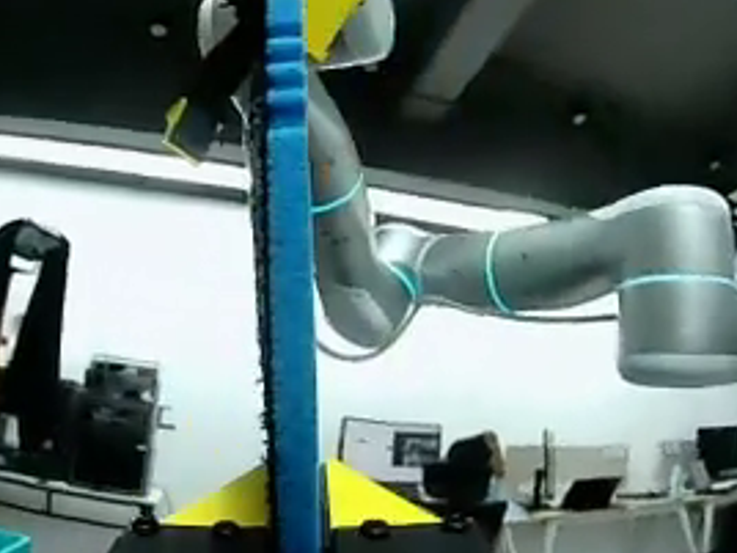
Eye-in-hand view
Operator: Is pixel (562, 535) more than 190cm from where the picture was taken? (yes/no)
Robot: yes
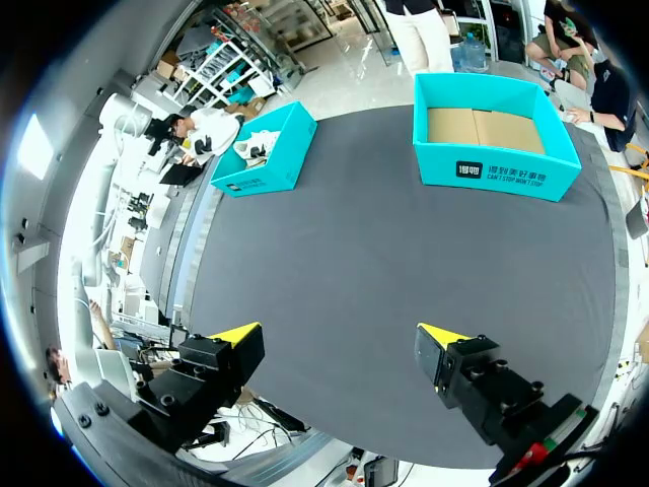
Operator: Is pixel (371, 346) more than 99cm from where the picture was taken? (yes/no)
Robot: no
